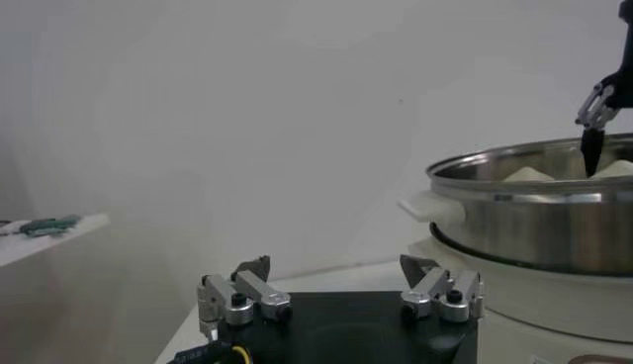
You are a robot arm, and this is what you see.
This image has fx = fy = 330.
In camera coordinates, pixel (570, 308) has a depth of 263 mm.
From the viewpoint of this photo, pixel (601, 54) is 635 mm away.
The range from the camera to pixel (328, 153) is 671 mm.
